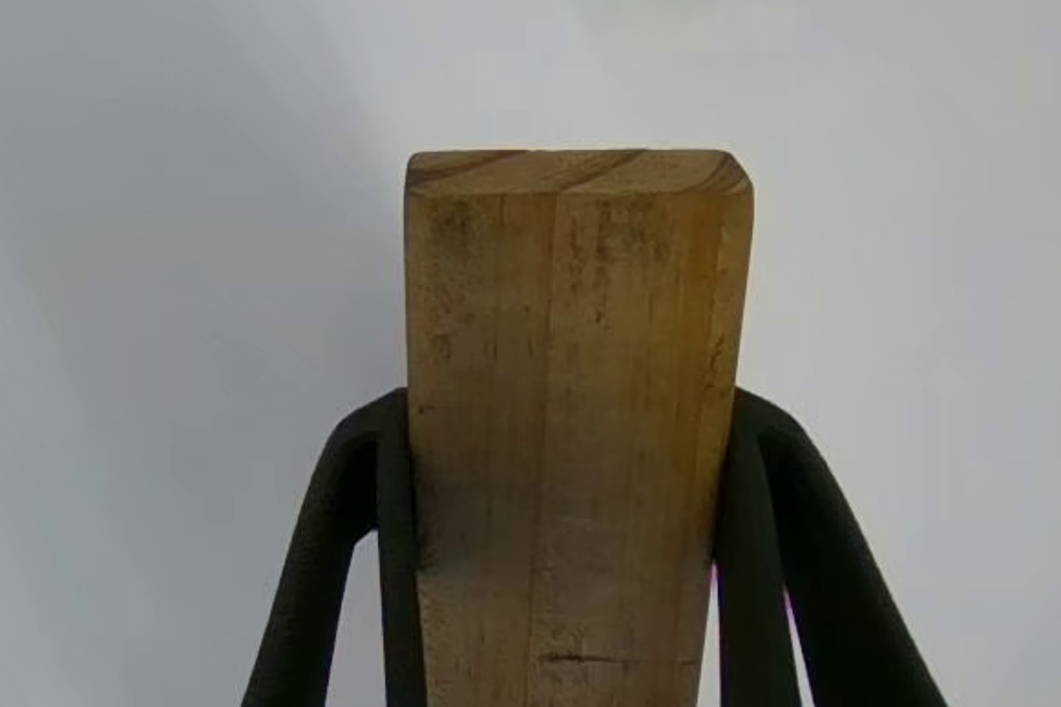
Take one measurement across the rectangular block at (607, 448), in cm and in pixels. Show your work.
Physical span ≈ 3.3 cm
Opposite edges: (411, 448), (722, 448)
Span in the image = 722 - 411 = 311 px
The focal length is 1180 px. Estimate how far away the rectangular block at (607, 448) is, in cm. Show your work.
Depth = focal length · physical span / span in the image = 1180 · 3.3 / 311 = 12.5 cm
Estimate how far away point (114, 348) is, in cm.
27.5
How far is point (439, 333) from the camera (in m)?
0.12
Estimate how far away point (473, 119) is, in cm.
27.0
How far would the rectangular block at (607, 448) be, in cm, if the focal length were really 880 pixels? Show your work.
Depth = focal length · physical span / span in the image = 880 · 3.3 / 311 = 9.3 cm
